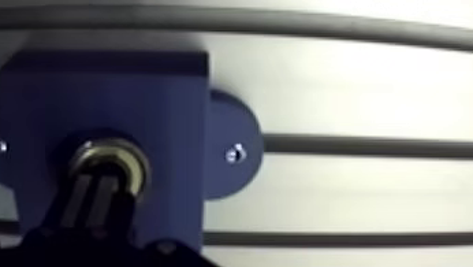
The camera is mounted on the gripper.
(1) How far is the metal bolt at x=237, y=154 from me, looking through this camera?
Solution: The metal bolt at x=237, y=154 sits about 20.7 cm away.
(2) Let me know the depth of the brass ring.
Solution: Approximately 18.3 cm.
